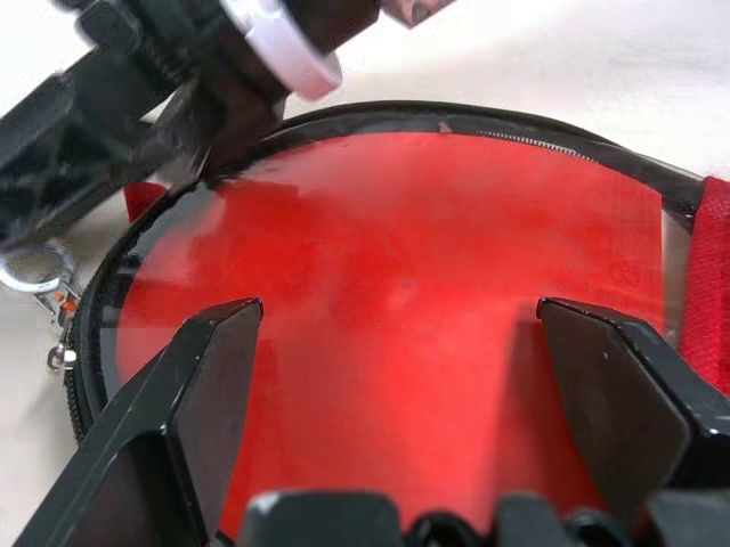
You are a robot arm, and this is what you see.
Q: what depth is the point at (x=718, y=217) at
A rough figure will do.
A: approximately 124 millimeters
Q: what depth is the point at (x=381, y=456) at
A rough figure will do.
A: approximately 93 millimeters
Q: what depth is the point at (x=219, y=269) at
A rough figure will do.
A: approximately 131 millimeters
Q: what depth is the point at (x=343, y=312) at
A rough figure will do.
A: approximately 116 millimeters
